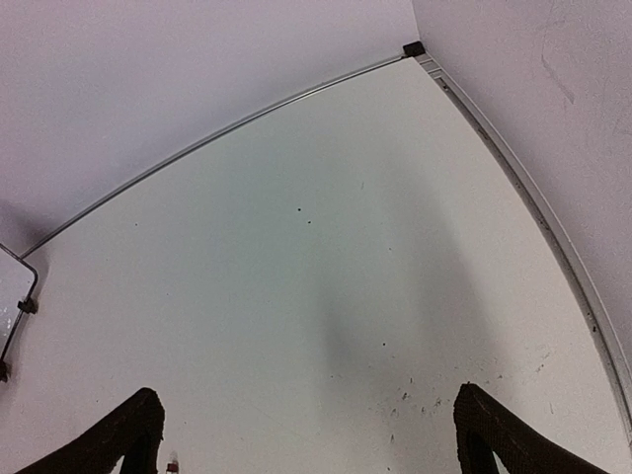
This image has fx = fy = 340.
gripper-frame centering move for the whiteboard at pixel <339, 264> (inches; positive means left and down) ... -1, 3
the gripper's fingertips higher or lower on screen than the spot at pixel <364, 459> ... higher
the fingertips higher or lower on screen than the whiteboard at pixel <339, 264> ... lower
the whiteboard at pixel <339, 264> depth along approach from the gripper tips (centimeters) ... 21
